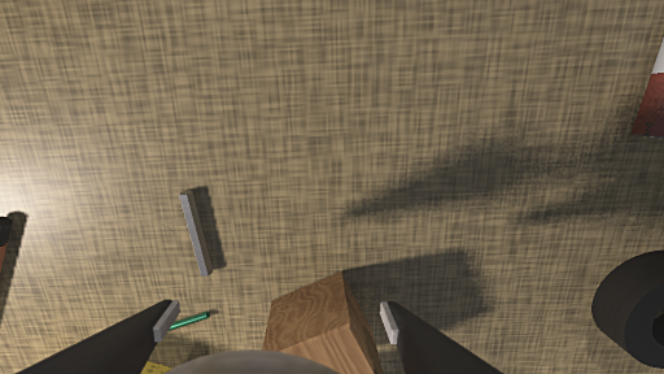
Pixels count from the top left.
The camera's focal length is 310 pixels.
**Question:** If I drew a straight line from the cube located at column 327, row 331 to the point at column 165, row 3, how long would it be?
A: 155 millimetres
B: 687 millimetres
C: 326 millimetres
**Answer:** A

**Question:** Under 300 millimetres from the camera, the cube located at column 327, row 331?
A: Yes
B: No
**Answer:** A

**Question:** What distance separates the point at column 353, row 159 from the point at column 444, row 294?
A: 92 millimetres
B: 52 millimetres
**Answer:** A

**Question:** Is the point at column 537, row 307 less than 80 millimetres out from the lens?
A: No
B: Yes
**Answer:** A

**Question:** How far would I have to move to get from the point at column 416, row 8 to the point at column 348, row 31 in a straight line?
A: 30 millimetres
B: 17 millimetres
C: 54 millimetres
**Answer:** A

**Question:** Is the point at column 348, row 31 nearer the camera than the point at column 397, row 205, or is it the reverse?
A: the point at column 348, row 31
B: the point at column 397, row 205
**Answer:** A

**Question:** Looking at this photo, what's the depth of the point at column 416, row 8?
A: 223 millimetres
B: 137 millimetres
C: 51 millimetres
D: 84 millimetres
**Answer:** B

**Question:** In terms of distance from the camera, does the point at column 444, row 294 exceed the point at column 353, row 159?
A: No
B: Yes
**Answer:** B

